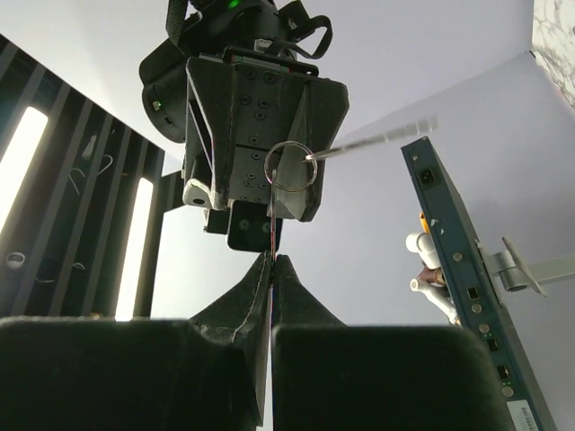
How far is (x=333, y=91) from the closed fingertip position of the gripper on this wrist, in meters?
0.09

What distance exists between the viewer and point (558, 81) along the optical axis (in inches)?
28.45

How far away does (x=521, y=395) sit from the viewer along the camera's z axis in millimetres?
379

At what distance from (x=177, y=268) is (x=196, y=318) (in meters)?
1.10

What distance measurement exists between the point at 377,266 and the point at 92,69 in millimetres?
801

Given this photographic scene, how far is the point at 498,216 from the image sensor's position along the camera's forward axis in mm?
742

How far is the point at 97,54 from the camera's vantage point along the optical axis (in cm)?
77.5

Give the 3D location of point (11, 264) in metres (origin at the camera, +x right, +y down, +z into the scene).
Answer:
(-1.724, 0.276, 2.152)

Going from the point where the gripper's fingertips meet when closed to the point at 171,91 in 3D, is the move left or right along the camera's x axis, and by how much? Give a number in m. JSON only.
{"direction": "left", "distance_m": 0.083}

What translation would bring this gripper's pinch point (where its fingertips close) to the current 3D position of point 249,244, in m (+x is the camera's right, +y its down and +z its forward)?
(-0.025, 0.001, 0.125)

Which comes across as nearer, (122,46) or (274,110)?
(274,110)

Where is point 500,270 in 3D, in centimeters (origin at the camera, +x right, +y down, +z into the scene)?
(31.5, 7.6, 52.1)

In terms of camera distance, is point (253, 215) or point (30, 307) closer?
point (253, 215)

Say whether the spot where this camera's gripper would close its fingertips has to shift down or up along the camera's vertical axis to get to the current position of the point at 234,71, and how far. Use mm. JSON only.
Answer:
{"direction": "up", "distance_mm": 87}

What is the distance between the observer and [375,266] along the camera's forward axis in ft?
2.69

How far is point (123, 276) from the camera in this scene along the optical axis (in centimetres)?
254.7

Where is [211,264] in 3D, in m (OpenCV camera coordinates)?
(-0.236, 0.134, 1.059)

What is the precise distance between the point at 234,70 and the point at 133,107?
85.9 cm

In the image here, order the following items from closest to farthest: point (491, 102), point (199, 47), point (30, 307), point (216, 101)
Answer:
point (216, 101) → point (199, 47) → point (491, 102) → point (30, 307)

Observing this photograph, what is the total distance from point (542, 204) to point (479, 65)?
39.9 centimetres

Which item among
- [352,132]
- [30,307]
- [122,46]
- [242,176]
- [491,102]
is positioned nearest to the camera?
[242,176]

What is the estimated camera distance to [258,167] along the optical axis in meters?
0.22

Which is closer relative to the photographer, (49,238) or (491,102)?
(491,102)

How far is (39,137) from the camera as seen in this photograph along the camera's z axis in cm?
249.6

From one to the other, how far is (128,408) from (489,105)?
3.325ft

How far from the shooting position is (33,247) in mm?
2279

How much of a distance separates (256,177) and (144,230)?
280.9 cm
